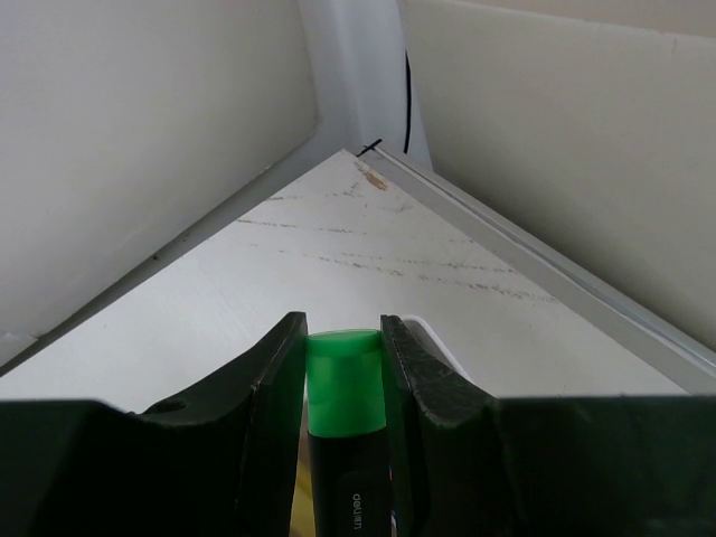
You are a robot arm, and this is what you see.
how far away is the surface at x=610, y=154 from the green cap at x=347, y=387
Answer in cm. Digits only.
25.8
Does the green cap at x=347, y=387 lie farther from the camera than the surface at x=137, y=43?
no
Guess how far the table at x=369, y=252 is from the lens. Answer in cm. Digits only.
36.9
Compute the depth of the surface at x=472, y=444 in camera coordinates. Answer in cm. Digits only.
3.9
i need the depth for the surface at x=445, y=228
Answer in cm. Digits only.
37.4
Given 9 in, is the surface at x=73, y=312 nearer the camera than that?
no
